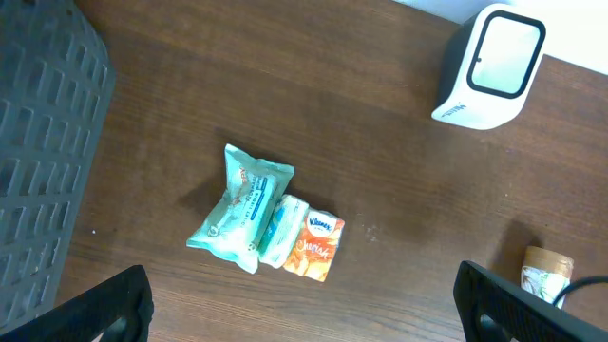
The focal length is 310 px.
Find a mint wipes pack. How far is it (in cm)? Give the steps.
Position in the image: (229, 234)
Edges: (220, 258), (261, 159)
Span in pixels = sqrt((261 - 220)^2 + (258 - 159)^2) = 107 px
Physical span ≈ 11.6 cm
Distance from the camera = focal length * physical span / span in pixels = 310 * 11.6 / 107 = 33.6 cm
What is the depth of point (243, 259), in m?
0.331
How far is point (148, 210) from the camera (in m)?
0.352
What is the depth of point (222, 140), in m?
0.369
